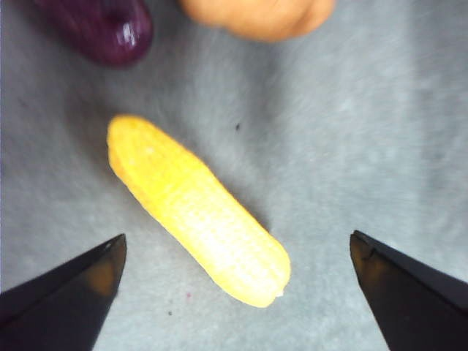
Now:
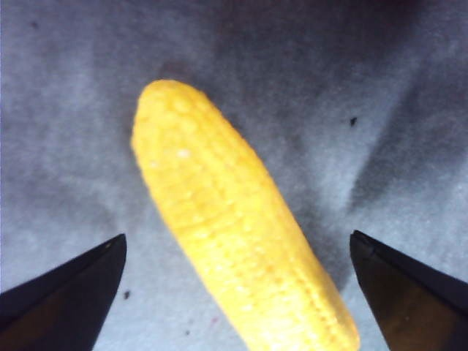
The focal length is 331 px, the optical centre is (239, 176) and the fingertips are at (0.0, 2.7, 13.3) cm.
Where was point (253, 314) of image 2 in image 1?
[218, 245]
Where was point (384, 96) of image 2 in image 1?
[249, 109]
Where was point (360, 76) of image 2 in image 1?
[232, 101]
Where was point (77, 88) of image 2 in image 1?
[56, 138]
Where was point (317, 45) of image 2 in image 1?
[204, 87]
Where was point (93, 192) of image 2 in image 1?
[77, 211]
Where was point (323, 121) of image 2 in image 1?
[220, 129]
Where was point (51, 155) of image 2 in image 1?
[41, 189]
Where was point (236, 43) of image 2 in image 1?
[157, 93]
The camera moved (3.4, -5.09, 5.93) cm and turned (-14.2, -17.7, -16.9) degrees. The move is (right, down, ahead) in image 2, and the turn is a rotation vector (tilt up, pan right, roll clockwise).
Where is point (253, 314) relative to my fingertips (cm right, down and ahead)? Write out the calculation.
Match in image 1: (218, 245)
Lens distortion: small
With the camera's turn undone = (218, 245) rotated by (14.2, 17.7, 16.9) degrees = (313, 169)
Disparity in y = 169 − 314 = -145 px
Pixels from centre = 169 − 176 = -7 px
Depth = (focal length × move down − pixels from centre × move ahead) ÷ disparity = (331 × (-5.09) − (-7) × 5.93) ÷ (-145) = (-1684.79 − (-41.51)) ÷ (-145) = -1643.28 ÷ (-145) = 11.3 cm
Right of the camera = (x − centre x) × depth ÷ focal length = (253 − 239) × 11.3 ÷ 331 = 0.5 cm
Down from the camera = (y − centre y) × depth ÷ focal length = (314 − 176) × 11.3 ÷ 331 = 4.7 cm
From the fingertips = (right, down, depth) − fingertips = (0.5, 4.7, 11.3) − (0.0, 2.7, 13.3) = (0.5, 2.0, -2.0) cm
Between the fingers? maybe
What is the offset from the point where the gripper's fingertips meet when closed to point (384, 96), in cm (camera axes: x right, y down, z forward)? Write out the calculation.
Match in image 1: (249, 109)
Lens distortion: small
With the camera's turn undone = (249, 109) rotated by (14.2, 17.7, 16.9) degrees = (397, 33)
Disparity in y = 33 − 96 = -63 px
Pixels from centre = 33 − 176 = -143 px
Depth = (focal length × move down − pixels from centre × move ahead) ÷ disparity = (331 × (-5.09) − (-143) × 5.93) ÷ (-63) = (-1684.79 − (-847.99)) ÷ (-63) = -836.8 ÷ (-63) = 13.3 cm
Right of the camera = (x − centre x) × depth ÷ focal length = (384 − 239) × 13.3 ÷ 331 = 5.8 cm
Down from the camera = (y − centre y) × depth ÷ focal length = (96 − 176) × 13.3 ÷ 331 = -3.2 cm
From the fingertips = (right, down, depth) − fingertips = (5.8, -3.2, 13.3) − (0.0, 2.7, 13.3) = (5.8, -5.9, 0.0) cm
Between the fingers? no
